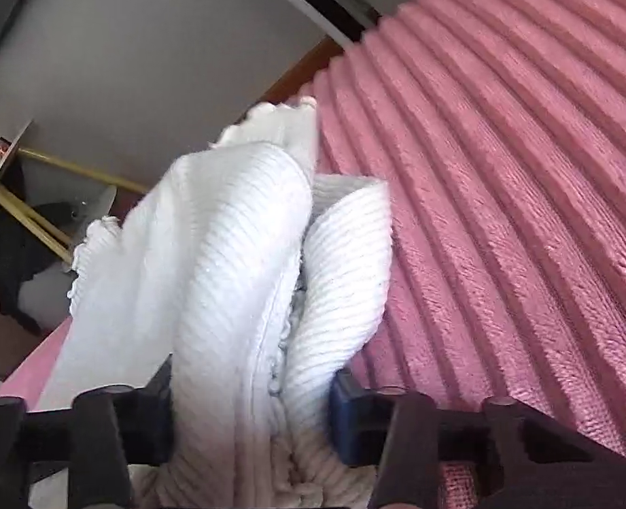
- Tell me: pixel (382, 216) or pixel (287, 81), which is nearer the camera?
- Pretty sure it's pixel (382, 216).
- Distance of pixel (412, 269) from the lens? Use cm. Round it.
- It's 16 centimetres away.
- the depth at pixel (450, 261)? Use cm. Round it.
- 15 centimetres from the camera.
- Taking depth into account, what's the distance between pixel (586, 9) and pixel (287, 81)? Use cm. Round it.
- I'd say 160 centimetres.
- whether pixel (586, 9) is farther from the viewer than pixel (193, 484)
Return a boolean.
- true
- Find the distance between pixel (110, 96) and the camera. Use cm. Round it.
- That's 166 centimetres.
